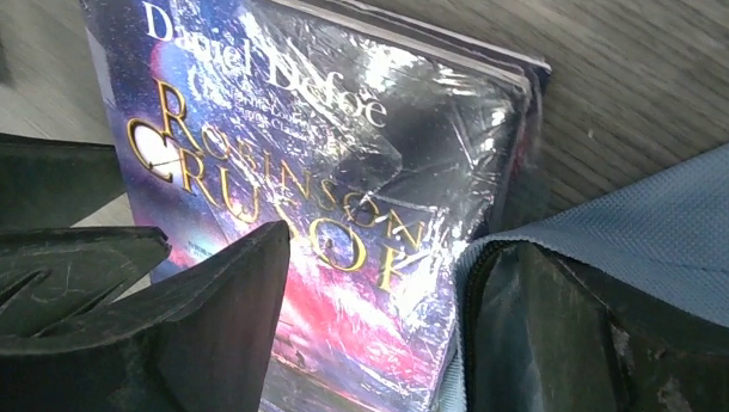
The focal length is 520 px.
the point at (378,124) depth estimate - 13.1 cm
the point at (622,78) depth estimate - 11.1 cm
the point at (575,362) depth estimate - 9.3 cm
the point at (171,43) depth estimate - 15.7 cm
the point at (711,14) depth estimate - 9.5 cm
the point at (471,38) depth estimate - 12.4 cm
